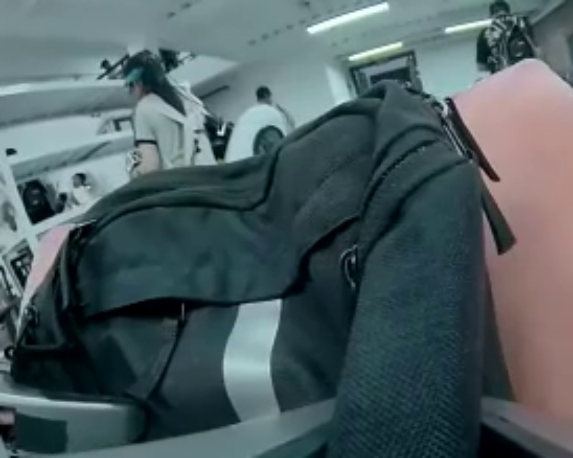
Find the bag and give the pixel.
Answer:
[205,245]

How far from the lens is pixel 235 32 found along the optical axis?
4.791 meters

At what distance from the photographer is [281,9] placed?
434.3cm

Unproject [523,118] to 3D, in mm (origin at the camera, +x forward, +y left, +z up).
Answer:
(172, -159, 84)

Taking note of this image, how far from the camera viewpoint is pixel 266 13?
437.9 cm

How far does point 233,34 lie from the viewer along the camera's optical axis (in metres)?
4.846

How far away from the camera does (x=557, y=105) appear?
0.158 metres

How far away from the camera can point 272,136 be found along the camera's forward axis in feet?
4.409

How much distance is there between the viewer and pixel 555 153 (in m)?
0.144

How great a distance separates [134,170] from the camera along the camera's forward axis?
1.498 meters
